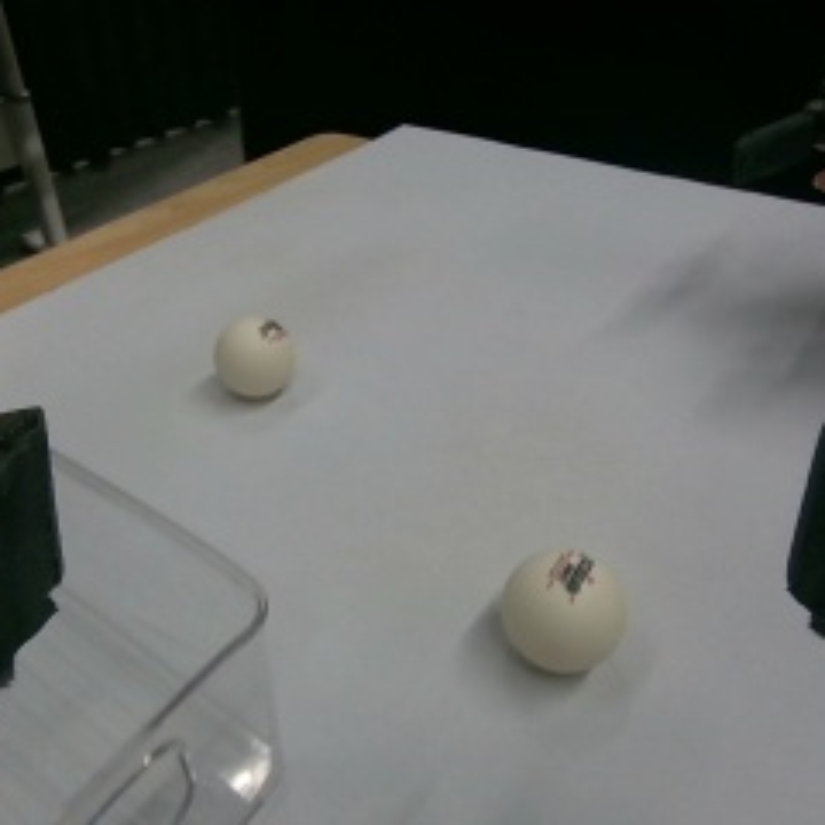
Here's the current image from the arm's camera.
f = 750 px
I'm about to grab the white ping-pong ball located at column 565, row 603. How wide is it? Approximately 3.8 cm.
